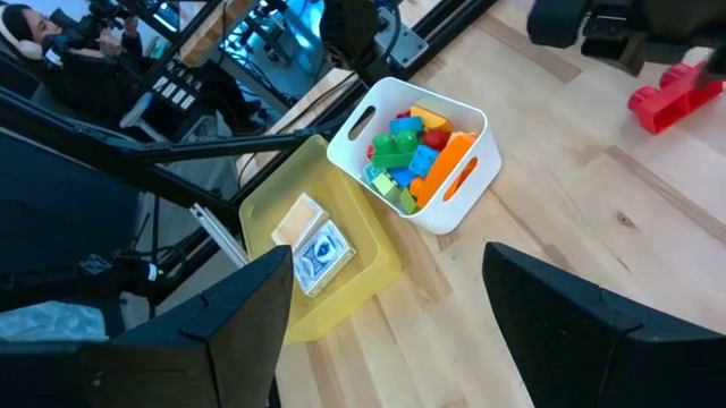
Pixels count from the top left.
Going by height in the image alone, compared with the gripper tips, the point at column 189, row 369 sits lower.
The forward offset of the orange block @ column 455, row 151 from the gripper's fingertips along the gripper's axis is 284mm.
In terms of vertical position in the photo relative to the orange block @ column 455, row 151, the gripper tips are further down.
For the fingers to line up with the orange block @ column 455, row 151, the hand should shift 87mm right.
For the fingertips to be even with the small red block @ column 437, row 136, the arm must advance 362mm.
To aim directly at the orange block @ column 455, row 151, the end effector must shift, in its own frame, down.
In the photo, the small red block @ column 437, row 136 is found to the right of the gripper.
